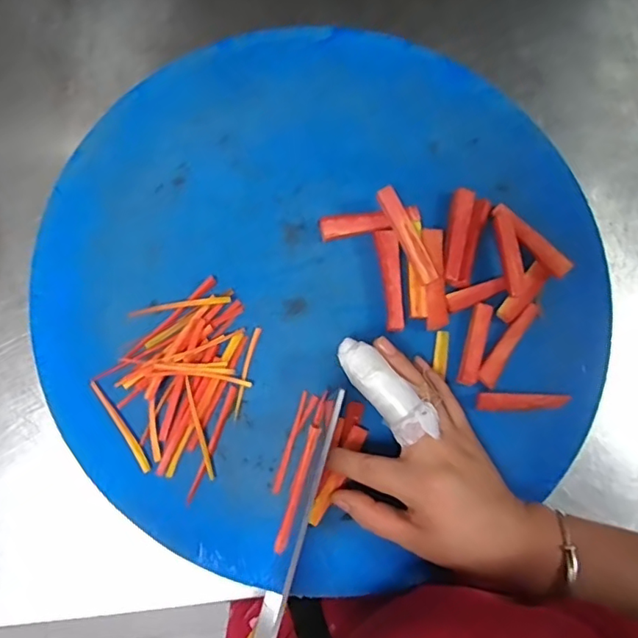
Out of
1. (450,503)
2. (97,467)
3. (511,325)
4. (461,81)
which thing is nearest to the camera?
(450,503)

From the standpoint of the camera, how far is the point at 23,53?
1.563 ft

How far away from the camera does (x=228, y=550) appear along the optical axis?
1.167ft

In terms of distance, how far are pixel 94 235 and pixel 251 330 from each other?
0.132 meters

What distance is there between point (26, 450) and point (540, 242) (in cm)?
42.7

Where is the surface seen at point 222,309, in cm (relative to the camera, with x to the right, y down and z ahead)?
(-6.8, -0.6, 37.7)

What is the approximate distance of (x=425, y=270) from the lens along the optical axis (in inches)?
14.86

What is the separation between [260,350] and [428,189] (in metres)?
0.175

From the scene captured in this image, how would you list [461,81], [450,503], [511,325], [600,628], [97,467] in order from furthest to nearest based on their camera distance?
[461,81], [511,325], [97,467], [450,503], [600,628]

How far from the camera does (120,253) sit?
15.26 inches

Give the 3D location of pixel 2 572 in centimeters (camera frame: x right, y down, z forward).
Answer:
(-24.1, 19.3, 41.1)

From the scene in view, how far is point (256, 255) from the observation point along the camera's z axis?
394 millimetres

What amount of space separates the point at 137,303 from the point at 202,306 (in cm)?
4.9

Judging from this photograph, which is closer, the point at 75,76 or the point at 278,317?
the point at 278,317

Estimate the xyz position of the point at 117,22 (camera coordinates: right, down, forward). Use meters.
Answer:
(-0.187, -0.276, 0.503)

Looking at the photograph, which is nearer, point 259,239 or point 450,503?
point 450,503

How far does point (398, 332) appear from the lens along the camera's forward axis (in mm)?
382

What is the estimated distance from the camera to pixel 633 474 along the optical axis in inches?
18.22

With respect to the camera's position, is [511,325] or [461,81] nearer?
[511,325]

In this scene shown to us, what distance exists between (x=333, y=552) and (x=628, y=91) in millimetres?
526

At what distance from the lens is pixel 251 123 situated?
0.411 m

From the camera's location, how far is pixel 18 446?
0.428m

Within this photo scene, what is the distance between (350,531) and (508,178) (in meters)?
0.285
